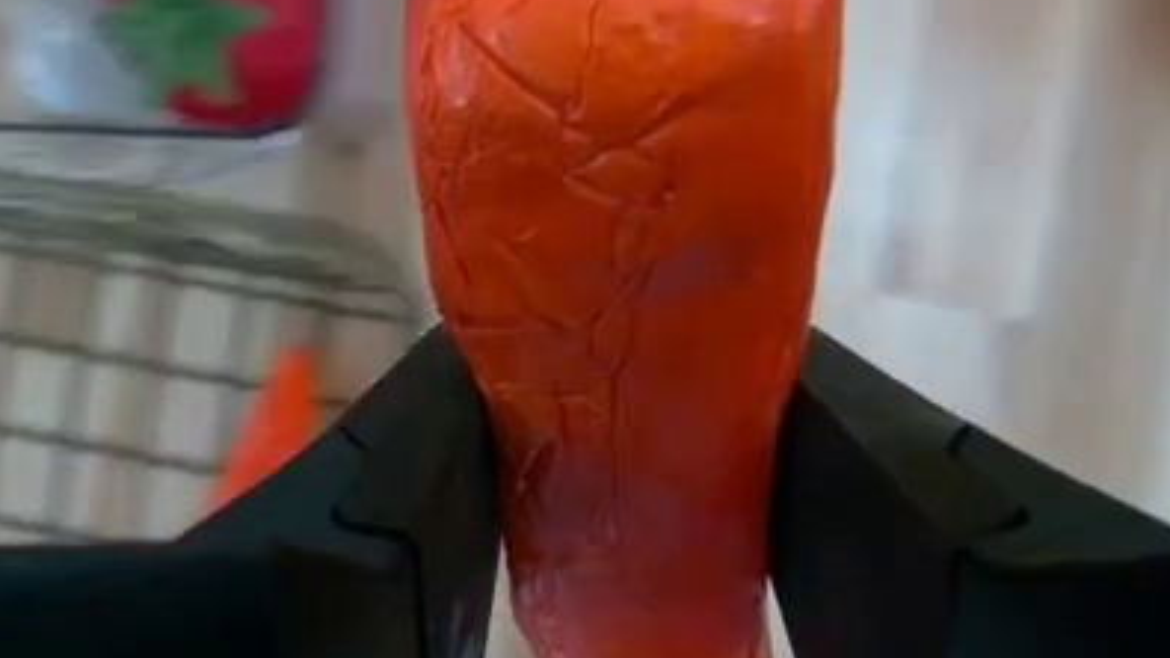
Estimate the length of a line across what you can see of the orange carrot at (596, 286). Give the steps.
Actual span ≈ 3.1 cm
Edge pixels: (433, 286), (813, 286)
Span in pixels = 813 - 433 = 380 px
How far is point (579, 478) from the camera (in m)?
0.086
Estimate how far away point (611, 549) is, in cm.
8.9
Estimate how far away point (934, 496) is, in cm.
6.4
